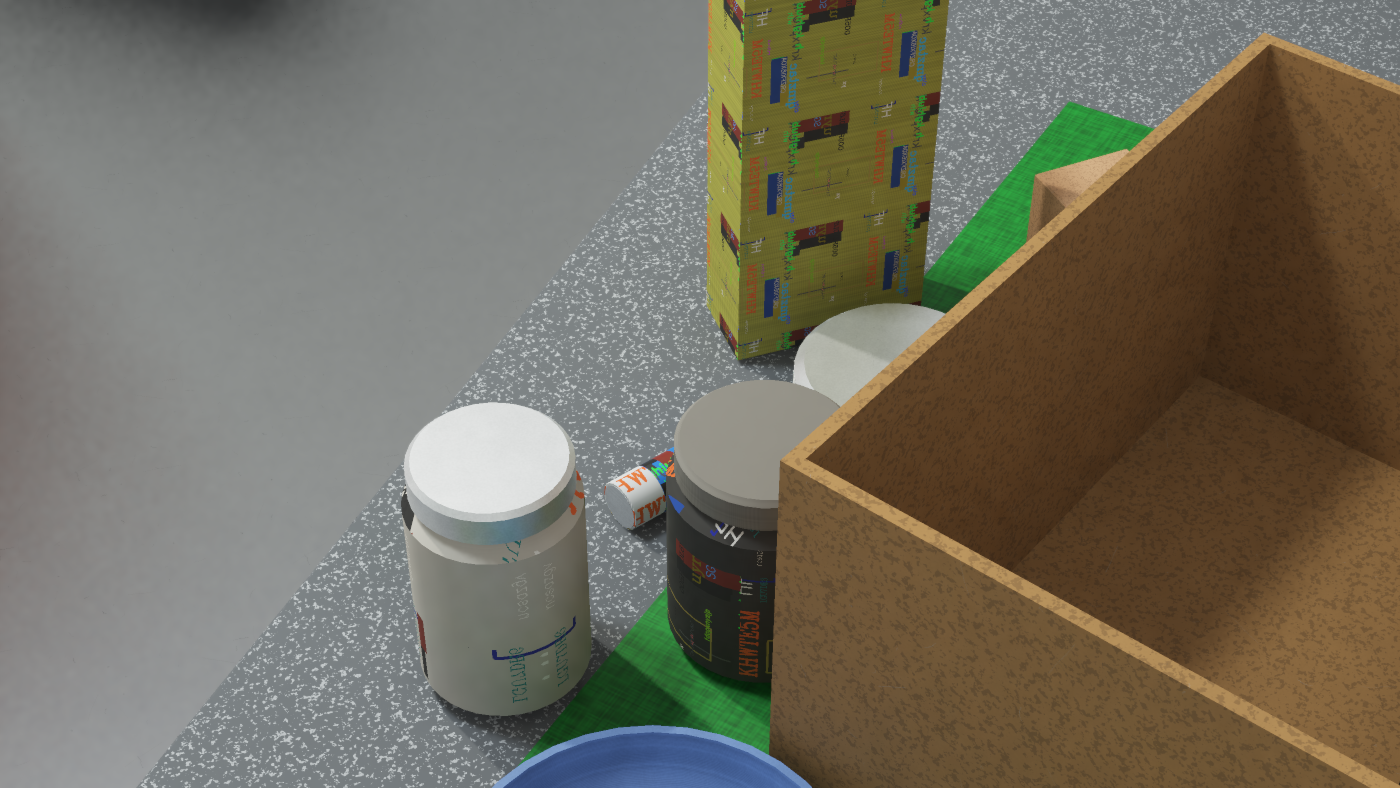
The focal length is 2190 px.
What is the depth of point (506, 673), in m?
0.778
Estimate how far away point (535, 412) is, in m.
0.766
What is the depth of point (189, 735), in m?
0.796
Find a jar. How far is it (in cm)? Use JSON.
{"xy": [497, 558], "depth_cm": 74.0}
